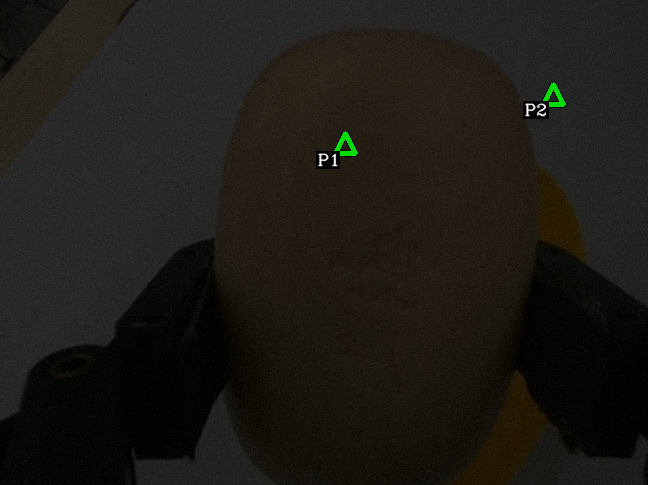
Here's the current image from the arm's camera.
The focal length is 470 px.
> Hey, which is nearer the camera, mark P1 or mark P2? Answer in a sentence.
Weighing mark P1 against mark P2 for camera distance, the nearer is mark P1.
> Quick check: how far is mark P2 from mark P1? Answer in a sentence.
From mark P2 to mark P1 it is 8.5 inches.
